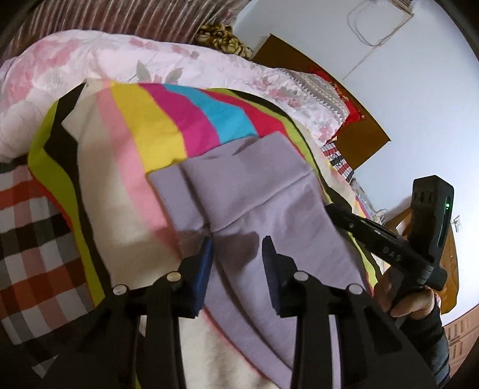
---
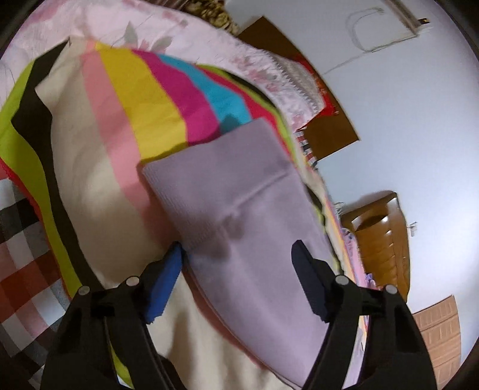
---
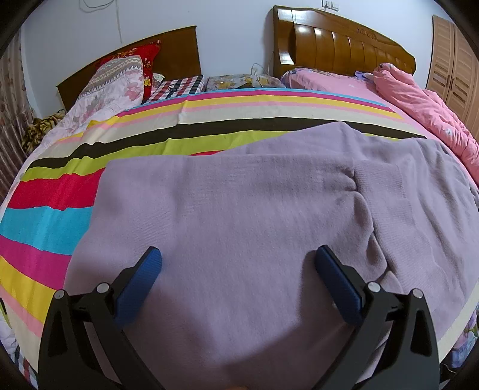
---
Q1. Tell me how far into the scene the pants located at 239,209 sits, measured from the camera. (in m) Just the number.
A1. 0.123

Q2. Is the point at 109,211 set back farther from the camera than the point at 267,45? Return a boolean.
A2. False

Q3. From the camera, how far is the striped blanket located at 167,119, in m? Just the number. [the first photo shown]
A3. 0.159

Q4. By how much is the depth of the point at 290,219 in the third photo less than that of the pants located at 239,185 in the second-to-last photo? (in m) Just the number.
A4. 0.029

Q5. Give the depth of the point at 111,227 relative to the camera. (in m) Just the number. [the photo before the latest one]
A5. 0.087

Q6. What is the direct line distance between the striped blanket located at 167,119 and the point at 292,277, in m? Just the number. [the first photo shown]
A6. 0.166

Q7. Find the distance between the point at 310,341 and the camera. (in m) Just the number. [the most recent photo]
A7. 0.077

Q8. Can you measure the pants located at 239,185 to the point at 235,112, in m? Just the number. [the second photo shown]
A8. 0.099

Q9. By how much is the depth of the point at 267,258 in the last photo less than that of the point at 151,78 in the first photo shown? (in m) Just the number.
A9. 0.218

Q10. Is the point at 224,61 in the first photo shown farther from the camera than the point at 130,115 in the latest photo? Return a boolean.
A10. True

